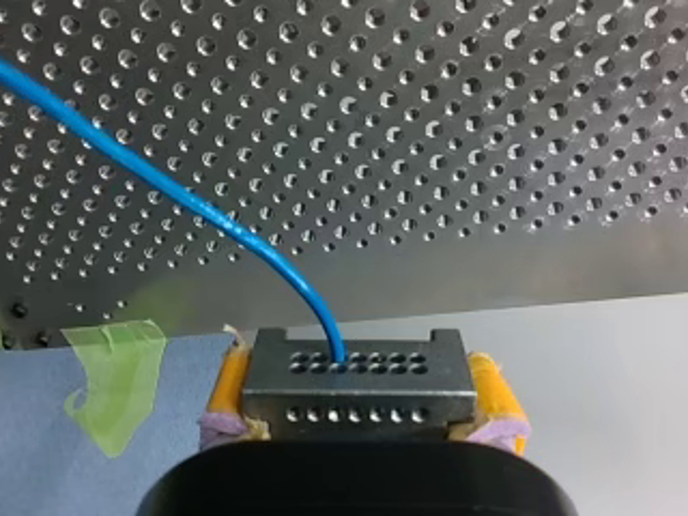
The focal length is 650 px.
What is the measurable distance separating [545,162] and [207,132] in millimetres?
175

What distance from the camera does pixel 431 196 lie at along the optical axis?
0.356 m

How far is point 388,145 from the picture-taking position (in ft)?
1.101

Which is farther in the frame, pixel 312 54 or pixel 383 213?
pixel 383 213

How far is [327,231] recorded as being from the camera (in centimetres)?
37.8

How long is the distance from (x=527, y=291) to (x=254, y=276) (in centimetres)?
17.0

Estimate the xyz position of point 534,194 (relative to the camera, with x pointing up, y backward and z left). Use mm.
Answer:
(35, -353, -104)

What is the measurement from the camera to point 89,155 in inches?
13.93

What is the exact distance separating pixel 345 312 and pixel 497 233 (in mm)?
114

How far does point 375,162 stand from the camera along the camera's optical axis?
0.344m

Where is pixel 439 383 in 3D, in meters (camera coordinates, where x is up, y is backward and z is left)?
(-0.023, -0.115, -0.017)

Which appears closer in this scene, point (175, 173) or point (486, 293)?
point (175, 173)

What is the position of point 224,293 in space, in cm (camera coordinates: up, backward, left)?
(-2.3, -41.9, 7.7)

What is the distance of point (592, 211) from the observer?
35.5cm

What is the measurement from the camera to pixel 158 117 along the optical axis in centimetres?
33.4

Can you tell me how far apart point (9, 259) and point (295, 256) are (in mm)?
182

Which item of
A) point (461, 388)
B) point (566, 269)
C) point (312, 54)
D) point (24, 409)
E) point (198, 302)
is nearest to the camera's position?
point (461, 388)

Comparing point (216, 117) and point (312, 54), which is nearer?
point (312, 54)

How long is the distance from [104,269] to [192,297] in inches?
2.24

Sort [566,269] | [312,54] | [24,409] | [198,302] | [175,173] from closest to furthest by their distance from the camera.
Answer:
[312,54]
[175,173]
[566,269]
[198,302]
[24,409]

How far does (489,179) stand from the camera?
13.59 inches

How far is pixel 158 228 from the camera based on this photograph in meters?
0.386
